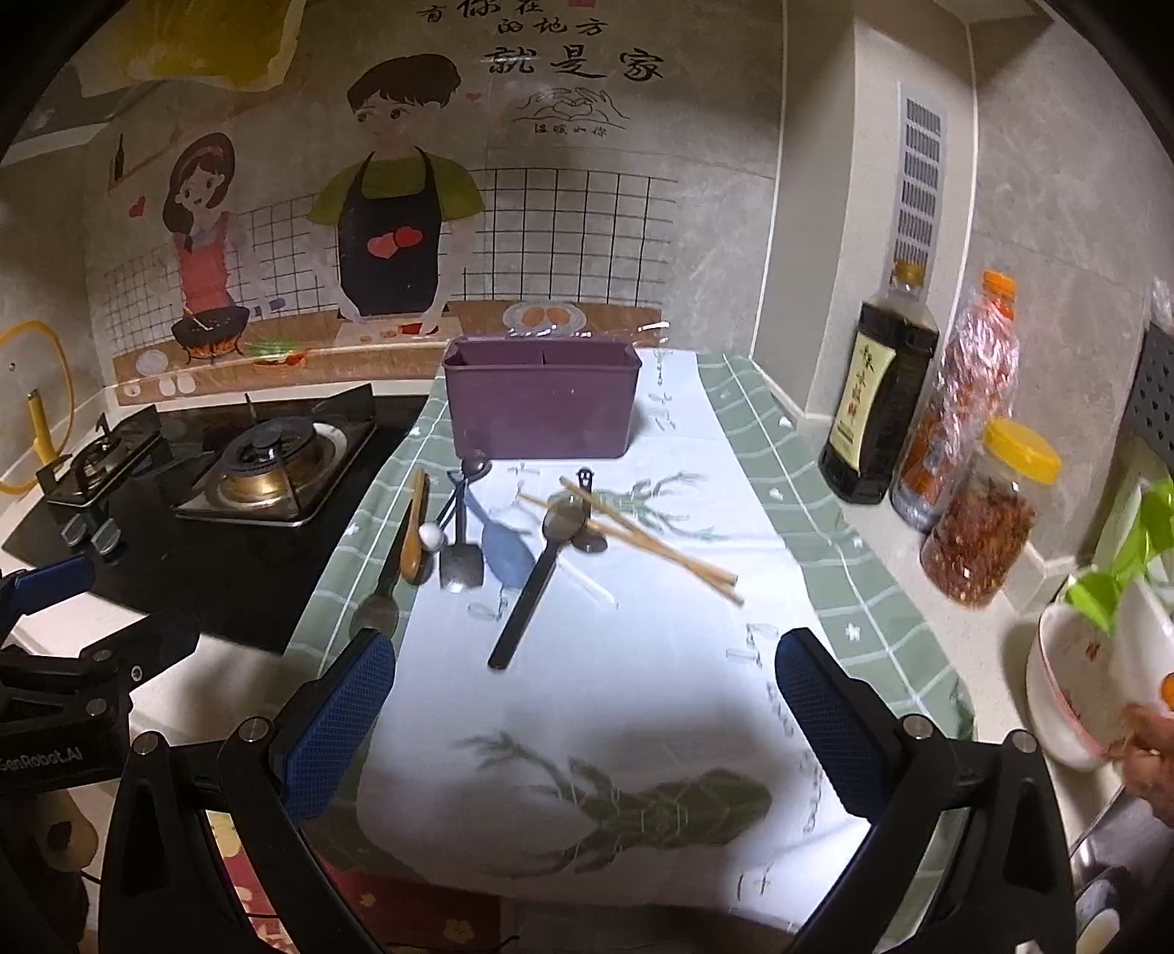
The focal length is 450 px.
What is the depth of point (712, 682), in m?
0.260
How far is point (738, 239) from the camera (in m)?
0.537
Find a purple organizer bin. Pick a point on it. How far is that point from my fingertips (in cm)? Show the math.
Where the fingertips would meet: pixel (589, 623), depth ≈ 12.9 cm
Purple organizer bin: pixel (540, 398), depth ≈ 42.2 cm
Forward = object depth − fingertip depth = 42.2 − 12.9 = 29.3 cm
Right of the fingertips ≈ -4.4 cm
Down from the fingertips ≈ -13.1 cm
Distance = √(forward² + right² + down²) = √(29.3² + (-4.4)² + (-13.1)²) = 32.4 cm
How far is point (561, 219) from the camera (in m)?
0.524
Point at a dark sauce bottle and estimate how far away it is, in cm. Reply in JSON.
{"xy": [894, 343], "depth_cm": 33.6}
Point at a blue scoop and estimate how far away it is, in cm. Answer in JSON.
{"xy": [511, 561], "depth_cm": 33.2}
